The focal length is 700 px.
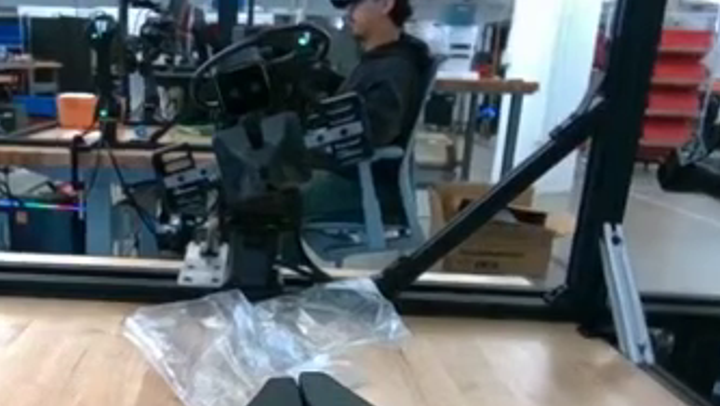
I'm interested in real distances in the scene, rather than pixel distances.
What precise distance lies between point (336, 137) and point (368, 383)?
21.2 centimetres

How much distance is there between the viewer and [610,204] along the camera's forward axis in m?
0.790

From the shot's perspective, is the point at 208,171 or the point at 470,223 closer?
the point at 208,171

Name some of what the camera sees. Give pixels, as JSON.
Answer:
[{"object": "seated person", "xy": [388, 72]}]

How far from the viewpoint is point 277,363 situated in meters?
0.599

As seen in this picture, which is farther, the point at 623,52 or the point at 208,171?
the point at 623,52

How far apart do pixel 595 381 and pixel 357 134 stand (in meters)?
0.308

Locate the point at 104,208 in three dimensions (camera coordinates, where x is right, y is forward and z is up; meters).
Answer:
(-0.838, 2.219, -0.014)

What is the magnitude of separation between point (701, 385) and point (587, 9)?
4788 millimetres

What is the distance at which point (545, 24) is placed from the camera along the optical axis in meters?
5.249

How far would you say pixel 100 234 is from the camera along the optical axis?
7.378ft

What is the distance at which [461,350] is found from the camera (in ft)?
2.290

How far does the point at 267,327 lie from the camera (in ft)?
2.164

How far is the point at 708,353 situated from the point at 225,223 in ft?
1.805

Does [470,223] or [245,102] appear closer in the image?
[245,102]

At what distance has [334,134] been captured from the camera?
610mm

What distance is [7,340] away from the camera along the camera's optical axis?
0.600 metres

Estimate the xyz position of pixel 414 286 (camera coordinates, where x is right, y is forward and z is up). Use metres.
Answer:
(0.060, 0.836, -0.098)
